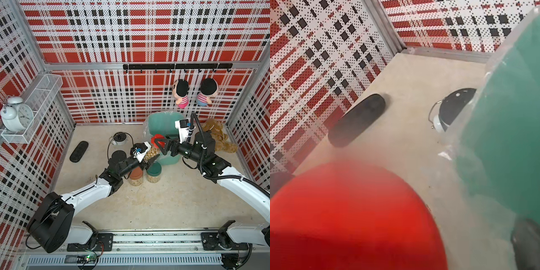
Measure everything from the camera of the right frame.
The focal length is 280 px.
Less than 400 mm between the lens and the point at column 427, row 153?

nope

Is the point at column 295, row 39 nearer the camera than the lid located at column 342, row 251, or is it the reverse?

the lid located at column 342, row 251

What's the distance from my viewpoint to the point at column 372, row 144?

645 mm

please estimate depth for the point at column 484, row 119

214 mm

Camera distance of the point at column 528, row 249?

98 mm

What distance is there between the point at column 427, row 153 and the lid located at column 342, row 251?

480 mm

